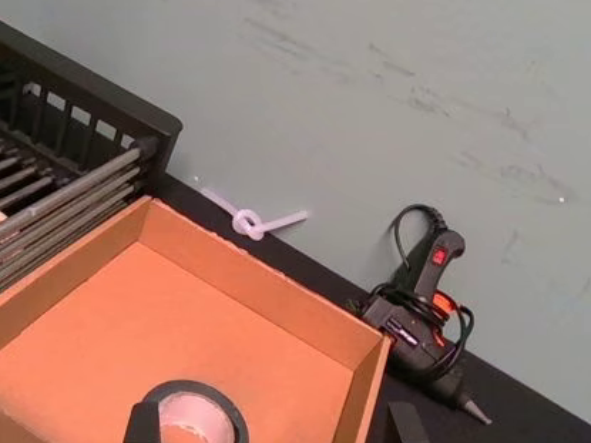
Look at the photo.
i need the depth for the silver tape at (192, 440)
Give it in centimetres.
29.5cm.
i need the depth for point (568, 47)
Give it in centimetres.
38.1cm.
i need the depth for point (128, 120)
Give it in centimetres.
39.1cm.
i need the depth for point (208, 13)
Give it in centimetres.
45.2cm.
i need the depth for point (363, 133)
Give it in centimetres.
44.5cm.
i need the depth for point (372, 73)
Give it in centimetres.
42.7cm.
